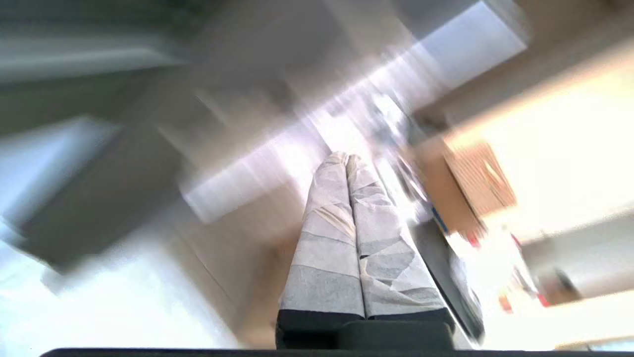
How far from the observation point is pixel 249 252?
5.067 ft

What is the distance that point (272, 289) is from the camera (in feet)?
4.51

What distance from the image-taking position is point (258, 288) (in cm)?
145.2

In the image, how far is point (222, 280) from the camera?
137.6 cm

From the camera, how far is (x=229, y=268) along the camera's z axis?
4.682ft

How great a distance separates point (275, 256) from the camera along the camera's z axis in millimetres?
1521

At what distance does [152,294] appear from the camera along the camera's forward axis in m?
1.15
